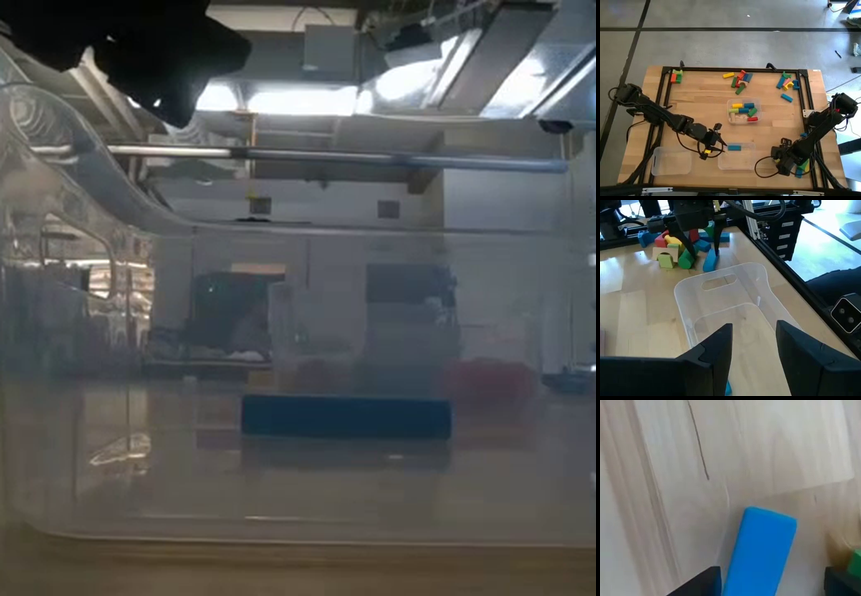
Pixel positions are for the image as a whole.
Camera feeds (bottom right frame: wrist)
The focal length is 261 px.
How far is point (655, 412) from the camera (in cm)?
12.4
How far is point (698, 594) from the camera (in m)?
0.076
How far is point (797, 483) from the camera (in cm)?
12.4
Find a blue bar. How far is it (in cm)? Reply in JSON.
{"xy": [757, 583], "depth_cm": 11.9}
